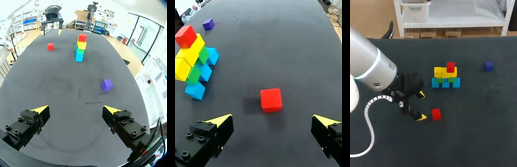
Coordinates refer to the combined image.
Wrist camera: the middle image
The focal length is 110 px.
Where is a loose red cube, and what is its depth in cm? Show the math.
Pixel: (271, 99)
Edge pixels: (260, 101), (281, 99)
Size in pixels = sqrt((281 - 260)^2 + (101 - 99)^2) = 21 px
Actual size ≈ 3.1 cm
Distance = focal length * actual size / size in pixels = 110 * 3.1 / 21 = 16.2 cm
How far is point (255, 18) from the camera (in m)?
0.338
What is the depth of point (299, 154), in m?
0.141
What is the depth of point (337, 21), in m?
1.675
